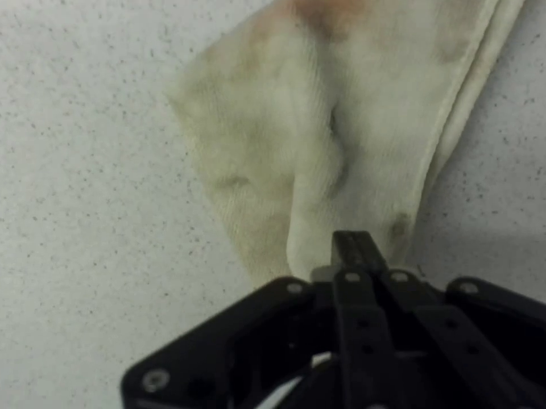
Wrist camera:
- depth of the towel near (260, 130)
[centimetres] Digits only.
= 22.1
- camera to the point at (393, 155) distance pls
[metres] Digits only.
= 0.218
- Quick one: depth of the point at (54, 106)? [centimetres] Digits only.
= 23.4
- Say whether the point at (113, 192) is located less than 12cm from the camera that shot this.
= No
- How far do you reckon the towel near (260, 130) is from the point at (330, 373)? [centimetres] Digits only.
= 15.2
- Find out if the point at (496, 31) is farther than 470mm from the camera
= No
